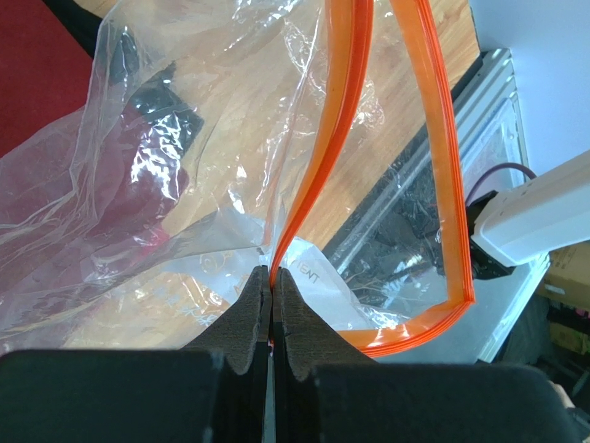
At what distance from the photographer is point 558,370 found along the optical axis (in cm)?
264.7

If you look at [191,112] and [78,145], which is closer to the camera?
[78,145]

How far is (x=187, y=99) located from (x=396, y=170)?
0.293 m

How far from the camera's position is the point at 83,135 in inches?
9.41

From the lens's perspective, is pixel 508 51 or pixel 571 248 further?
pixel 571 248

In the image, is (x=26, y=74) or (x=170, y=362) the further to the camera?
(x=26, y=74)

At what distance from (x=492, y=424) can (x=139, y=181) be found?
26.8cm

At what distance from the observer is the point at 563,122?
0.636m

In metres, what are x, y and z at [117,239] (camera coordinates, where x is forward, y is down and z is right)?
(0.261, 0.012, -0.119)

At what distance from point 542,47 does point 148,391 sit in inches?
27.47

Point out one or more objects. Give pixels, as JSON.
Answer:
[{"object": "zipper", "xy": [342, 138]}]

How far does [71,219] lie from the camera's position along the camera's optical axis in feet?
0.794

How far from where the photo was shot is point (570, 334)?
3.482 meters

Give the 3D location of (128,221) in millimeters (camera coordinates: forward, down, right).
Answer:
(265, 0, -113)

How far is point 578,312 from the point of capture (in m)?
3.335

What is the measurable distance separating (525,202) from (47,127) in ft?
1.162

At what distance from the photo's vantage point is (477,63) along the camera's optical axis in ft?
1.893

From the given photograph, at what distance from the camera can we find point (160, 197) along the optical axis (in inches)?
10.87
